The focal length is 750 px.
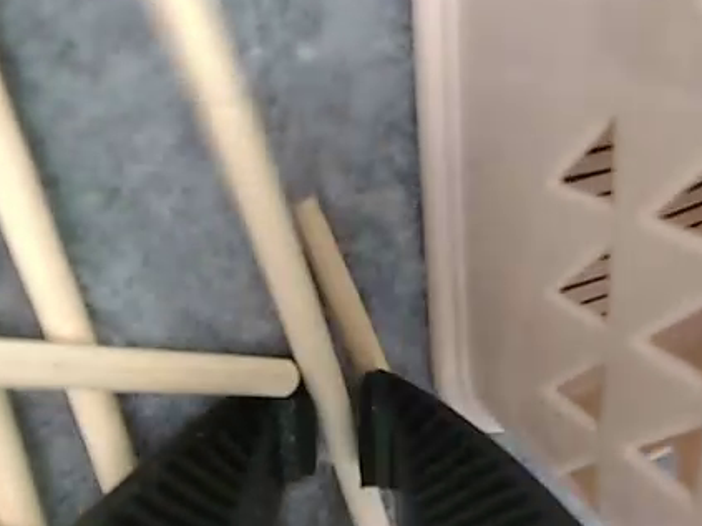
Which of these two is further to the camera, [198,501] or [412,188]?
[412,188]

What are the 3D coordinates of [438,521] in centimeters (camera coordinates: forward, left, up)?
(9.3, -1.1, -3.1)

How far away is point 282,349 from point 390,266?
0.97 inches

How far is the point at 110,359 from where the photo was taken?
11.2cm

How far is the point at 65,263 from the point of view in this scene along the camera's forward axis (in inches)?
4.23

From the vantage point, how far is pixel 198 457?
10.2cm

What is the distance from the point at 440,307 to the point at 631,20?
71 mm

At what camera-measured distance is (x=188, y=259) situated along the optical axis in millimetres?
119

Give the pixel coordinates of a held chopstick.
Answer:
[231,158]

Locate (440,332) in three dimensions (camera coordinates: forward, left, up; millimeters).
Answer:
(145, -17, -13)

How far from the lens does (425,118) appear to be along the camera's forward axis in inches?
4.97

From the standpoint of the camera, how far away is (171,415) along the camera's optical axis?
127 millimetres

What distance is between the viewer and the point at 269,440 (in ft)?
0.37

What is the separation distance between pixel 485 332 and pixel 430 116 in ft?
0.14

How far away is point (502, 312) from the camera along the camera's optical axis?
0.13 meters

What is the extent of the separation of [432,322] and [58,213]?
0.232 ft
